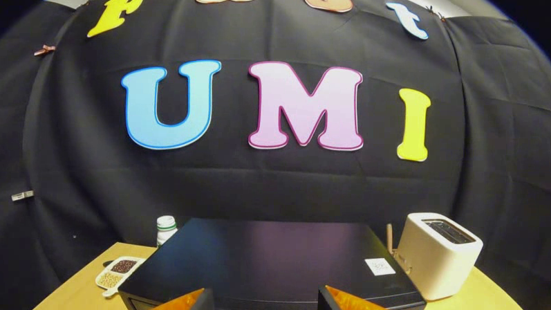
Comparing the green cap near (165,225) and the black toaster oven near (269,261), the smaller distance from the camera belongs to the black toaster oven.
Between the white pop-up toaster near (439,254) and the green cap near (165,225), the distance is 56 centimetres.
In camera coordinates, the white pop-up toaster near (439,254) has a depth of 32 centimetres.
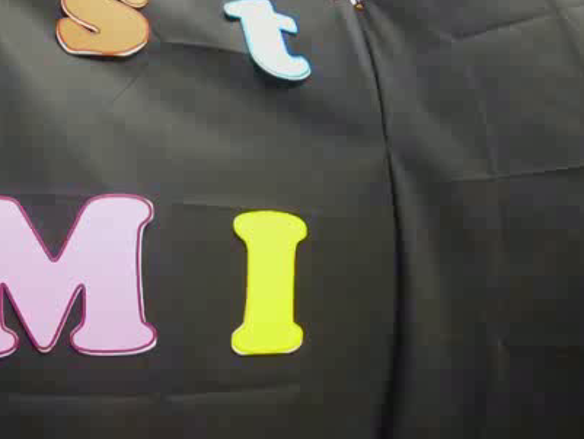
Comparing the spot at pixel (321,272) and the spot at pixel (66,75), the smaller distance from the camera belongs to the spot at pixel (66,75).
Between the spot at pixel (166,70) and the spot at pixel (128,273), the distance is 49 centimetres.
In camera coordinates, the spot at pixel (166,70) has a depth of 93 centimetres.
